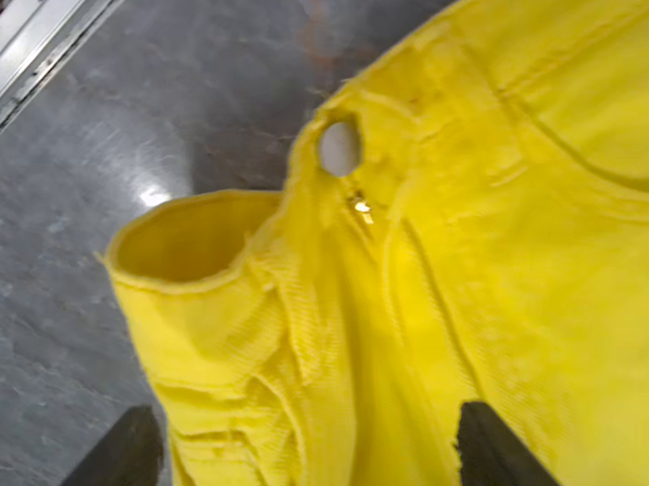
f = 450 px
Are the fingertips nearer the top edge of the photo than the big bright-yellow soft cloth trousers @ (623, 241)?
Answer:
No.
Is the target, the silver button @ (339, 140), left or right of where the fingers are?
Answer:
Right.
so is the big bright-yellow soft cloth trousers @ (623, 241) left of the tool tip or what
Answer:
No.
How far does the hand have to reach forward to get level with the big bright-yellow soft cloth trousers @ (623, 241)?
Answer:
About 6.4 cm.
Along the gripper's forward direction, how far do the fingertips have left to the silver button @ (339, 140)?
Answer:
About 7.4 cm.
